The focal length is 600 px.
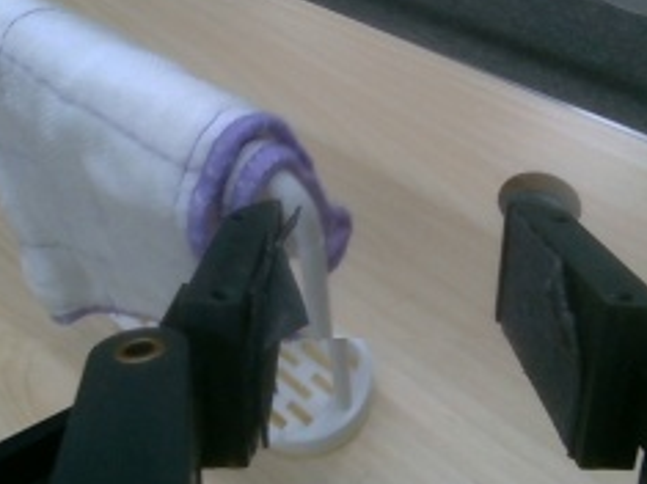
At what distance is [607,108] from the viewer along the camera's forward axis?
1219 mm

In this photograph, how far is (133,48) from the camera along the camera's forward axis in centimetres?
16.6

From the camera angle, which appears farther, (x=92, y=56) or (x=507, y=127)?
(x=507, y=127)

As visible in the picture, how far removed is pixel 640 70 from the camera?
1.268 meters

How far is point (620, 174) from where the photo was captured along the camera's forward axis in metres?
0.370

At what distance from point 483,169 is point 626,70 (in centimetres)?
110.3

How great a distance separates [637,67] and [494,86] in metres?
1.058

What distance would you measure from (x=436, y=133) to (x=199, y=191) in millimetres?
289

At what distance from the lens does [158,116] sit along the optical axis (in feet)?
0.497

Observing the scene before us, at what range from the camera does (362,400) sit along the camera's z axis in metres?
0.285

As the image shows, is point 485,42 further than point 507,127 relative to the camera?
Yes

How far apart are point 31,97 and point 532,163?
302 mm

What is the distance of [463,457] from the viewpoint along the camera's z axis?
0.950ft

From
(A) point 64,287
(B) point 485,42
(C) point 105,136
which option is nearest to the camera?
(C) point 105,136

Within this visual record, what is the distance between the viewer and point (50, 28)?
17.2 cm

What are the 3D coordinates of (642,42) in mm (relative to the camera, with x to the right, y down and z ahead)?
(726, -454, 1312)

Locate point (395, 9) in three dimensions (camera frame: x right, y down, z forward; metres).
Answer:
(0.178, -0.578, 1.449)

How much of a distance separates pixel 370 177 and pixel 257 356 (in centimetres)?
31.7

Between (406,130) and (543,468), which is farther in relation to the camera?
(406,130)

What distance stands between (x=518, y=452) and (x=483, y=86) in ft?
0.828

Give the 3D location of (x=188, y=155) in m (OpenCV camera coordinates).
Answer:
(-0.033, -0.021, 0.145)

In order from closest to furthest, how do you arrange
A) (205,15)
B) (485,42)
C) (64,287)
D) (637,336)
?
1. (637,336)
2. (64,287)
3. (205,15)
4. (485,42)

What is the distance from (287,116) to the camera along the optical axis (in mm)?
423
